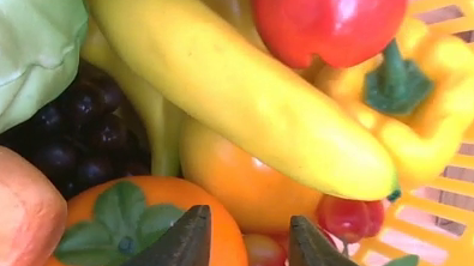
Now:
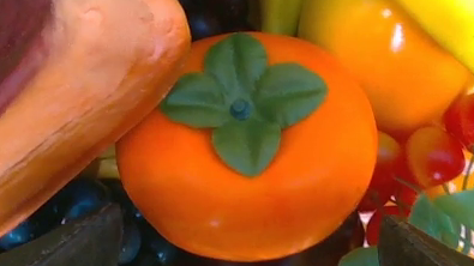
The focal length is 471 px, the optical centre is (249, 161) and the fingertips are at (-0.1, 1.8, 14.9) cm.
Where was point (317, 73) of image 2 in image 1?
[187, 209]
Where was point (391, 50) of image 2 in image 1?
[257, 173]
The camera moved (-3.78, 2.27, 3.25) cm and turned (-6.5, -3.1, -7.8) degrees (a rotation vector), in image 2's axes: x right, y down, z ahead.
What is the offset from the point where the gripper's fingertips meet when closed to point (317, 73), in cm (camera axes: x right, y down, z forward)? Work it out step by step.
In image 1: (187, 209)
Lens distortion: small
Corrected for the turn = (187, 209) rotated by (6.5, 3.1, 7.8) degrees = (211, 148)
Shift in x = 211 - 317 = -106 px
Pixels from centre = 211 - 249 = -38 px
Depth = (focal length * move right - pixels from centre * move ahead) / shift = (471 * (-3.78) - (-38) * 3.25) / (-106) = (-1780.38 - (-123.5)) / (-106) = -1656.88 / (-106) = 15.6 cm
Right of the camera = (x - centre x) * depth / focal length = (317 - 249) * 15.6 / 471 = 2.3 cm
Down from the camera = (y - centre y) * depth / focal length = (73 - 161) * 15.6 / 471 = -2.9 cm
Offset = (right, down, depth) - fingertips = (2.3, -2.9, 15.6) - (-0.1, 1.8, 14.9) = (2.4, -4.7, 0.7) cm
Would closing now pinch that exact spot? no
